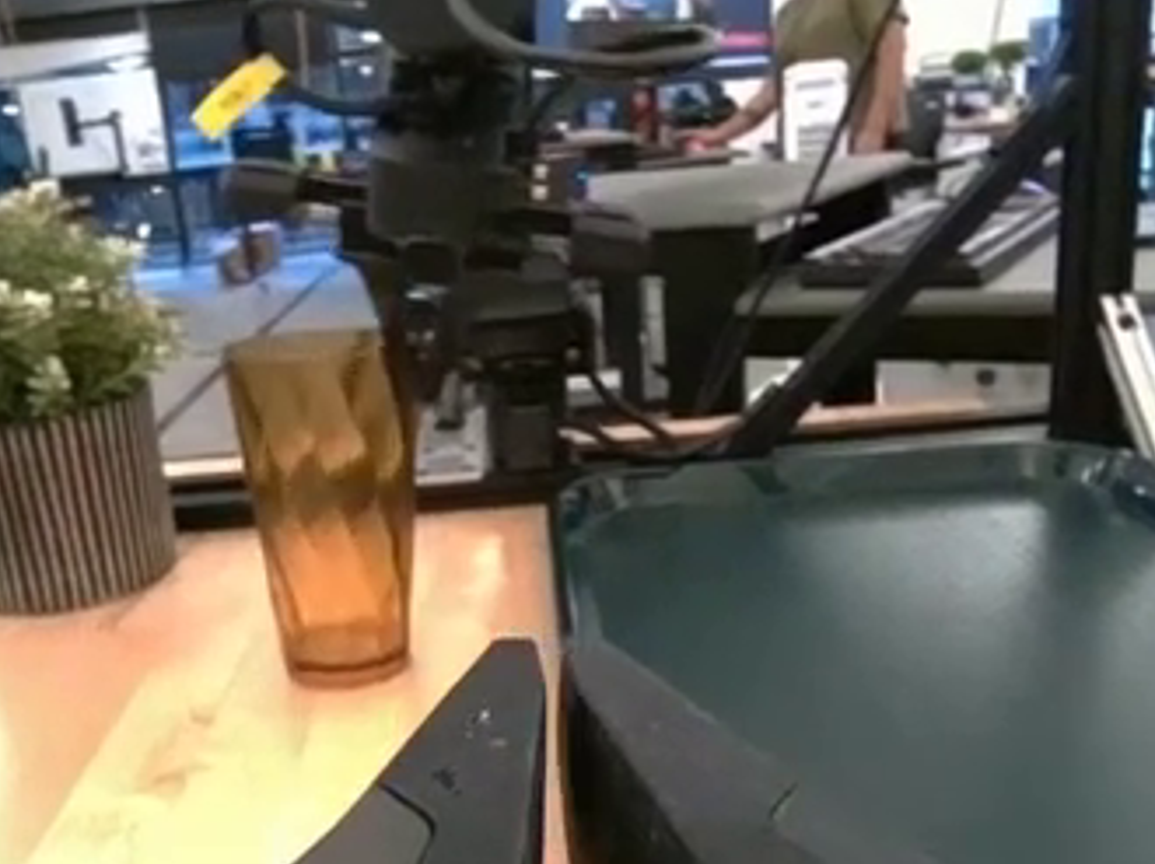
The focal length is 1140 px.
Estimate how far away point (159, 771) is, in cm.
48.0
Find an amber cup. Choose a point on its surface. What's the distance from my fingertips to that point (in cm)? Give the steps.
Where the fingertips would meet: pixel (549, 711), depth ≈ 11.0 cm
Amber cup: pixel (313, 393), depth ≈ 47.4 cm
Forward = object depth - fingertip depth = 47.4 - 11.0 = 36.4 cm
Right of the fingertips ≈ -6.5 cm
Down from the fingertips ≈ -6.9 cm
Distance = sqrt(forward^2 + right^2 + down^2) = sqrt(36.4^2 + (-6.5)^2 + (-6.9)^2) = 37.6 cm
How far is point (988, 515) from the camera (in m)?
0.647
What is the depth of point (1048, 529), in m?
0.617
